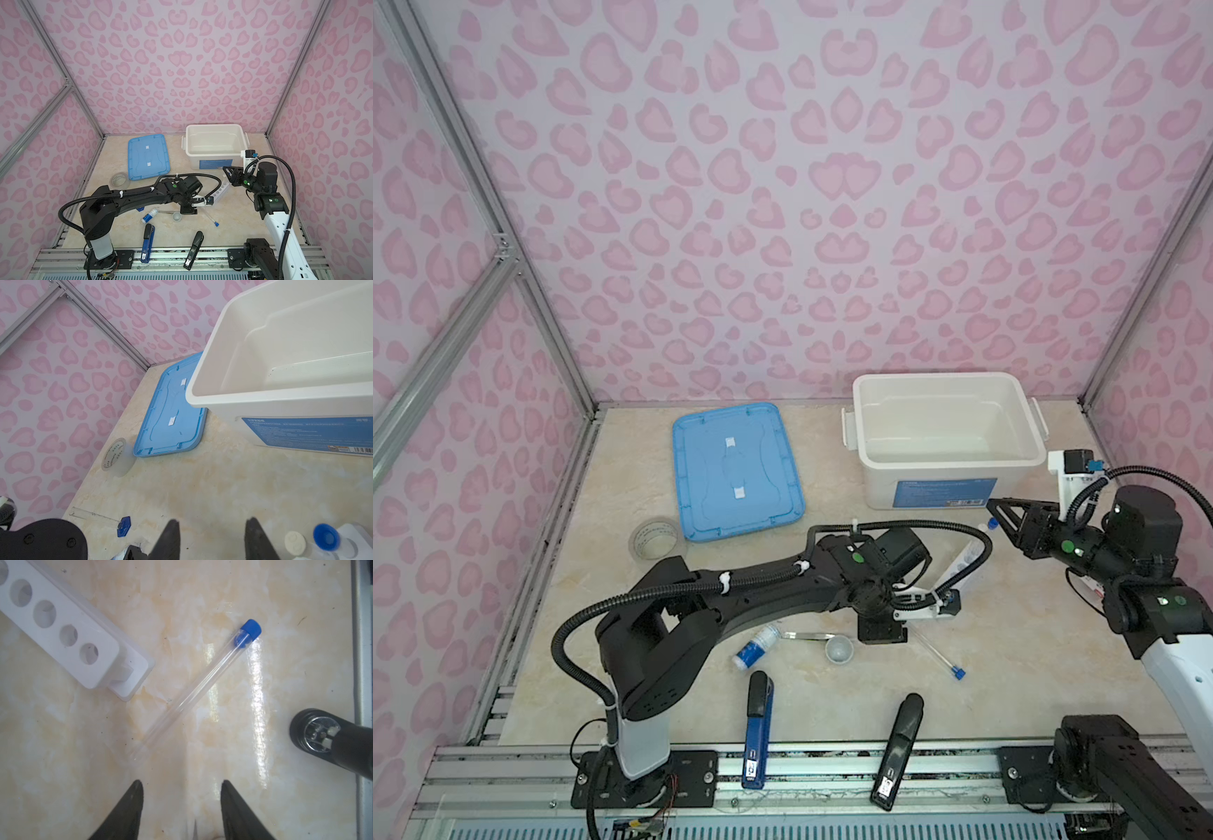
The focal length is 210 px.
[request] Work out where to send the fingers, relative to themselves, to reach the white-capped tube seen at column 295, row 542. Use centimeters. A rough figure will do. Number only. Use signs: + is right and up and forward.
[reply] 6, -6, 3
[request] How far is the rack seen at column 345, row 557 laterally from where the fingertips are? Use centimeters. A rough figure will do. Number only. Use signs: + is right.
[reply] 14
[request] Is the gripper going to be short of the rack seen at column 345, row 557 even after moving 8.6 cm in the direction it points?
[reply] no
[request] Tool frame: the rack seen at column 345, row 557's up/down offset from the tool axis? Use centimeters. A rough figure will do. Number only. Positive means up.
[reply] -14
